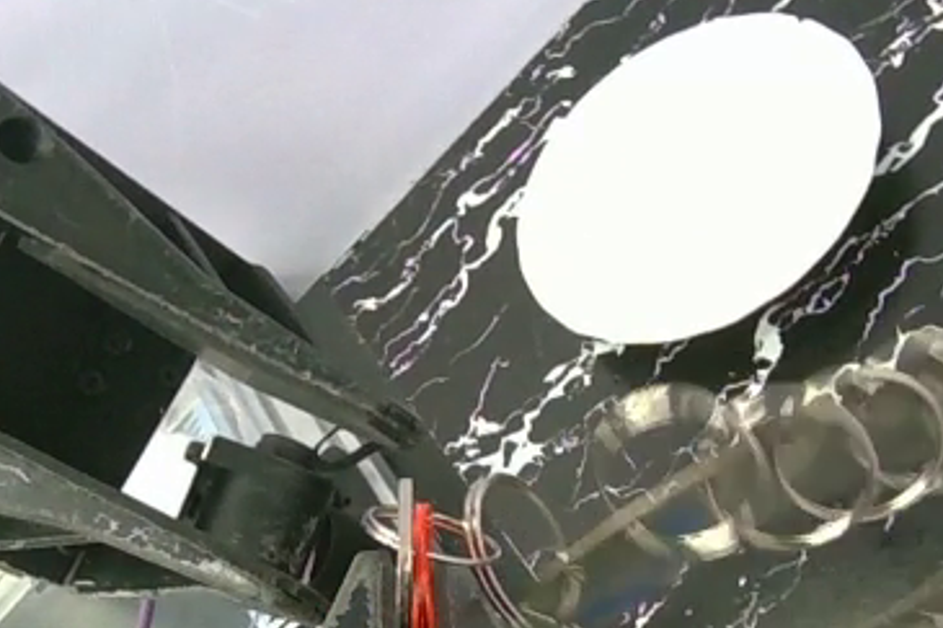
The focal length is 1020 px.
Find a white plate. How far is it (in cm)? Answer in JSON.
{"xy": [709, 171], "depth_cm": 57.5}
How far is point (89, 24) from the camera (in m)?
0.650
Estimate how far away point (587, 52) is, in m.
0.697
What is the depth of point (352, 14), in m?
0.720
